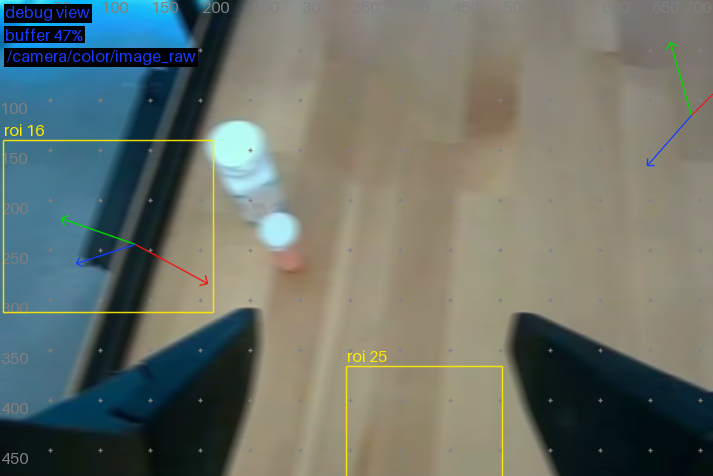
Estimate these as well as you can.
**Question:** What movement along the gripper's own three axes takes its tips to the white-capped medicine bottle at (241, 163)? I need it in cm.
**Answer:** left 8.3 centimetres / up 0.2 centimetres / forward 23.0 centimetres

